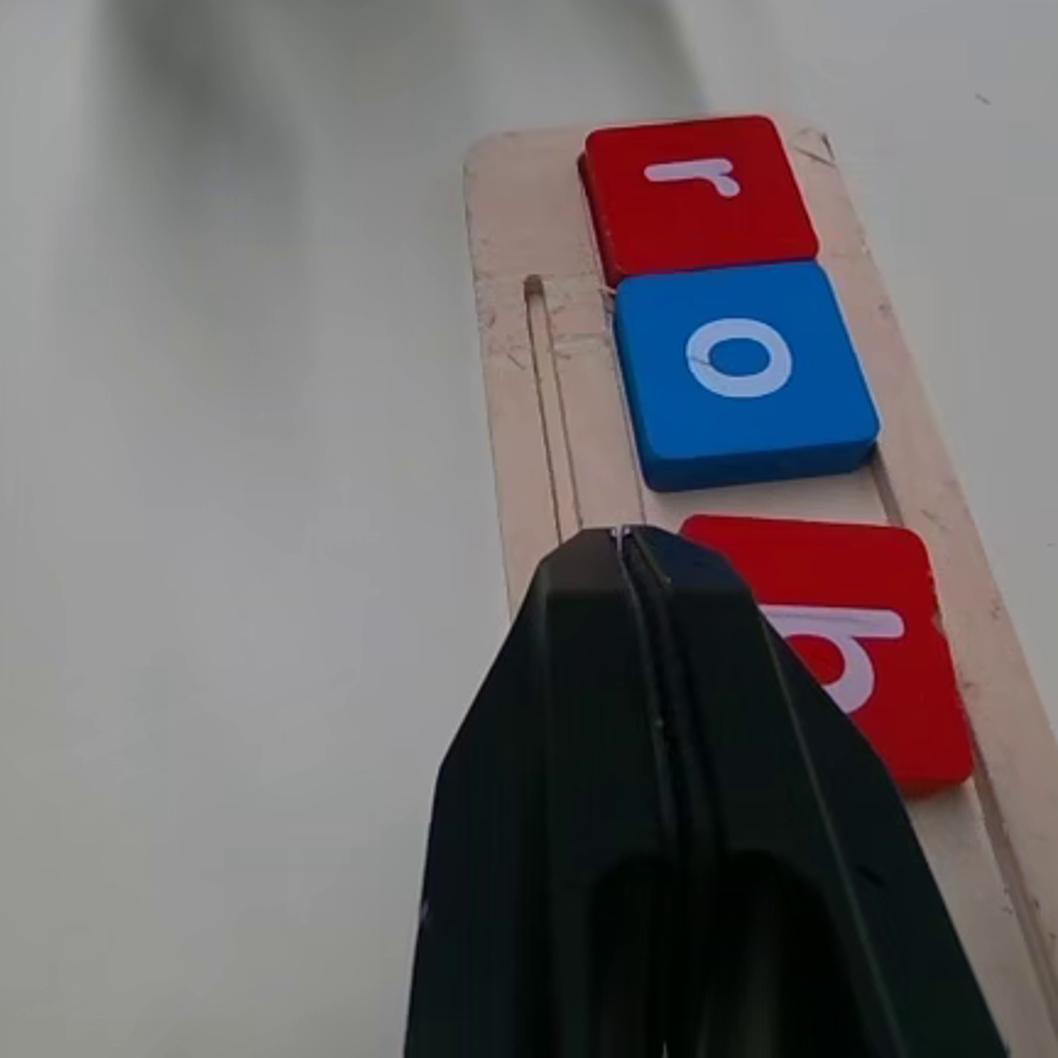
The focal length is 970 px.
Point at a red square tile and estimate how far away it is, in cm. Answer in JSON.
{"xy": [696, 194], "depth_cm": 14.9}
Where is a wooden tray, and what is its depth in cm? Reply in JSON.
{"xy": [1007, 838], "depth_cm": 10.8}
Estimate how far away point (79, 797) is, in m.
0.116
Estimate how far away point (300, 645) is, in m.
0.126
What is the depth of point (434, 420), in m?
0.142
